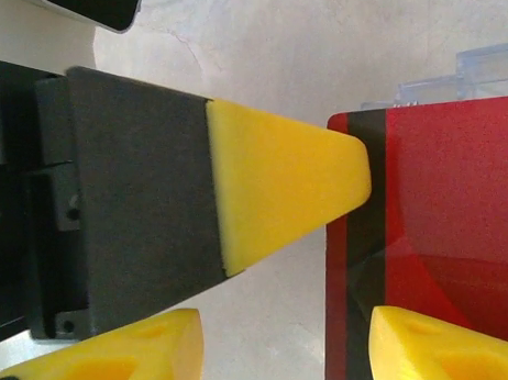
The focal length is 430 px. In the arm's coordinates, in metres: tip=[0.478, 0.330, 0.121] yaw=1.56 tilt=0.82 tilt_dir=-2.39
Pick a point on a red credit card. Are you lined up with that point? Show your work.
Red credit card: pixel (453, 242)
Where the gripper would land if it went straight down: (331, 312)
Gap right in the image ~ 0.031 m
Gap up in the image ~ 0.019 m
Image right, in the arm's axes = (cos(yaw), sin(yaw)) = (cos(1.56), sin(1.56)) = (0.011, 1.000)
Image up, in the arm's axes = (-sin(yaw), cos(yaw)) = (-1.000, 0.011)
Move = gap right * image right + gap up * image up = 0.031 * (0.011, 1.000) + 0.019 * (-1.000, 0.011) = (-0.019, 0.031) m
Target = tip + move = (0.478, 0.330) + (-0.019, 0.031) = (0.459, 0.361) m
Length of the move = sqrt((-0.019)**2 + 0.031**2) = 0.036 m
Lined up (within 0.02 m)? 0.036 >= 0.02, so no
